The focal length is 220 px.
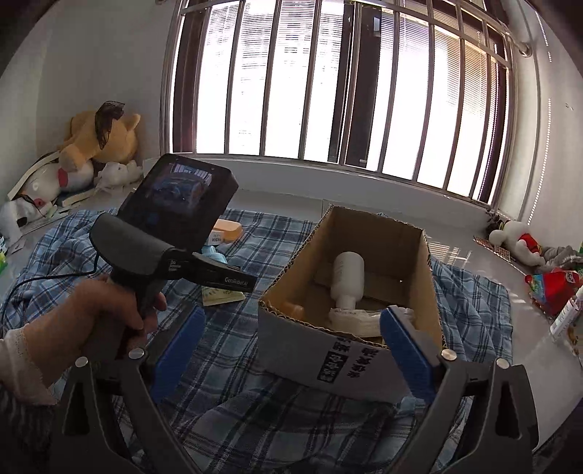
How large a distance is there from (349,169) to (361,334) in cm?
54.1

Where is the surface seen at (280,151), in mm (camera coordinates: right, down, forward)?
(-29, -274, 630)

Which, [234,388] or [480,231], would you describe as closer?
[234,388]

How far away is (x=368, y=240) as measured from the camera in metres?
0.302

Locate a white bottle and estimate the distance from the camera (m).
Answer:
(347, 277), 0.248 m

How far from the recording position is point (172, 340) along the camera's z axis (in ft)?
0.235

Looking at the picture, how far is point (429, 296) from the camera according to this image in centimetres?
16.4

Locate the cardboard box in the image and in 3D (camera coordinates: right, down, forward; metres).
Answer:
(320, 350), at (0.020, 0.070, 0.135)

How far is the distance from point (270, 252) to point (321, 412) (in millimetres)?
259

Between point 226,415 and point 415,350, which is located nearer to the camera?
point 415,350

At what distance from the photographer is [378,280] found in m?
0.304

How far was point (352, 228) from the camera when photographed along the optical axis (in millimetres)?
304

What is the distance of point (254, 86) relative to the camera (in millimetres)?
536

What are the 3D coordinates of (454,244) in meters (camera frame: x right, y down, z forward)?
(0.424, 0.002, 0.467)

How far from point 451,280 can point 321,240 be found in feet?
0.761

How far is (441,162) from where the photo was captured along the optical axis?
0.550 metres

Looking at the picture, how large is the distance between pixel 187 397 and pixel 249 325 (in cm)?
10.7

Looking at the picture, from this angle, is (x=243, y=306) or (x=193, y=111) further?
(x=193, y=111)

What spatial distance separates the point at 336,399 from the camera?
161 mm
